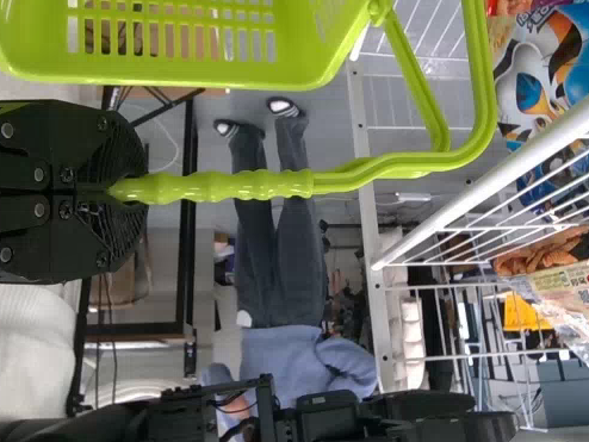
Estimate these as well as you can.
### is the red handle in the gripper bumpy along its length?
The handle is bumpy, but it's lime green, not red.

### What's the as-the-crow-flies distance from the point at (297, 2) to the basket seen at (165, 66) (centimetres)? Leave out the unit.
10.1

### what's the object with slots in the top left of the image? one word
Basket

### Camera-to-point at (312, 338) range (centimetres)? Leave out the unit.
157.1

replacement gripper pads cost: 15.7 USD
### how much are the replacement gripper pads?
The replacement gripper pads cost 15.7 USD.

### please estimate depth for the basket seen at (165, 66)
Report lengths in centimetres. Leave out the unit.
29.3

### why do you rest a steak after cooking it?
Resting lets the juices settle back into the meat so less runs out when you cut it.

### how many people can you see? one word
One

